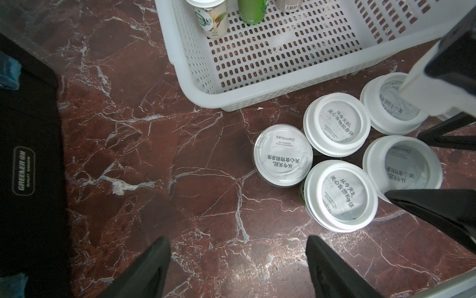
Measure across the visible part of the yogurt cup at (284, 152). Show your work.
True size ≈ 7.2 cm
Edge pixels: (261, 177), (303, 134)
Apparent size = √((303 - 261)² + (177 - 134)²) = 60 px
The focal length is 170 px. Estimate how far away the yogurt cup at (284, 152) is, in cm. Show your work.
Distance from the camera = focal length · true size / apparent size = 170 · 7.2 / 60 = 20.4 cm
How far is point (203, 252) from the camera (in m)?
0.235
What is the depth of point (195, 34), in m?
0.278
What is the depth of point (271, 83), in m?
0.172
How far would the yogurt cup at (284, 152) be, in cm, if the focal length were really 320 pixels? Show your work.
Distance from the camera = focal length · true size / apparent size = 320 · 7.2 / 60 = 38.4 cm
